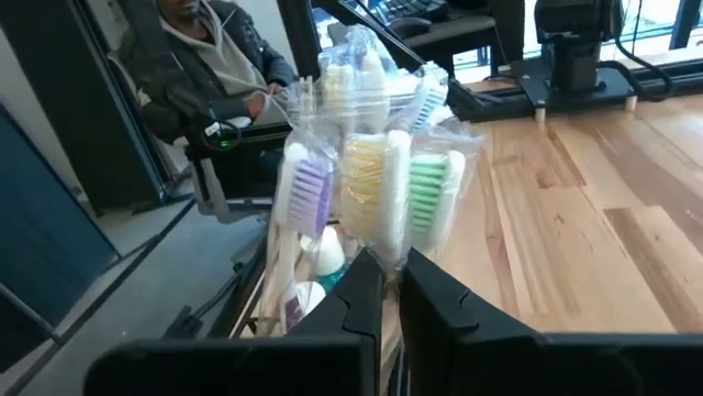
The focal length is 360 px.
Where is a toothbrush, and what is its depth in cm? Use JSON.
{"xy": [377, 153], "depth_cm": 9.5}
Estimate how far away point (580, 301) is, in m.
0.25
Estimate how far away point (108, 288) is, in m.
1.78
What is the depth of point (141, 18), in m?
0.53
